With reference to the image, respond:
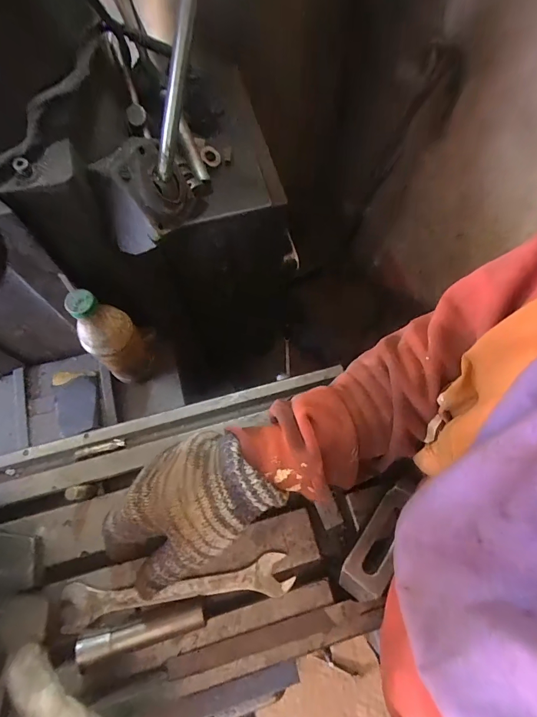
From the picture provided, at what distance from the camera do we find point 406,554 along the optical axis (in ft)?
0.777

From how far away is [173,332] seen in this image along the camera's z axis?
45.54 inches

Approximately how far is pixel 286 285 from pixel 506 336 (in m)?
0.957

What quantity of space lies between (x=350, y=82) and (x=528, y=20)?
310mm

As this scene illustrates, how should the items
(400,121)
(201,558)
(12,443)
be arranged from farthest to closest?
(400,121) > (12,443) > (201,558)

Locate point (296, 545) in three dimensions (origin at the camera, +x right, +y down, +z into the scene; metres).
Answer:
(0.027, 0.181, 0.370)

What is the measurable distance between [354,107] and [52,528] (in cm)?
99.7

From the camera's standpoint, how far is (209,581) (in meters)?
0.351

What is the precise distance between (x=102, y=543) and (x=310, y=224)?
0.918 meters

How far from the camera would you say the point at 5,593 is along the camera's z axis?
12.50 inches

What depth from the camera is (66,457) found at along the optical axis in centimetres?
38.5

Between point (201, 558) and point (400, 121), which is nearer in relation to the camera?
point (201, 558)

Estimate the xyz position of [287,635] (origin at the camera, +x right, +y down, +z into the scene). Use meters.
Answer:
(0.017, 0.249, 0.342)

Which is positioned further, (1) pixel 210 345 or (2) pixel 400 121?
(1) pixel 210 345

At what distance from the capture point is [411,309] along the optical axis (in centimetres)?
115.3

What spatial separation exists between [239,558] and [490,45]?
3.128ft

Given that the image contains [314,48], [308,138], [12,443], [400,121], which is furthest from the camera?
[308,138]

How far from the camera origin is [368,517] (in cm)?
37.6

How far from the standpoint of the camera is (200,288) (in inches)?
44.60

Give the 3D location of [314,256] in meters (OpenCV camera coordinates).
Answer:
(0.136, -0.300, 1.118)

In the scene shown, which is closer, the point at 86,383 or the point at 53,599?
the point at 53,599

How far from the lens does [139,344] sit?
0.528 m

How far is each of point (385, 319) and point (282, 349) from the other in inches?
13.62
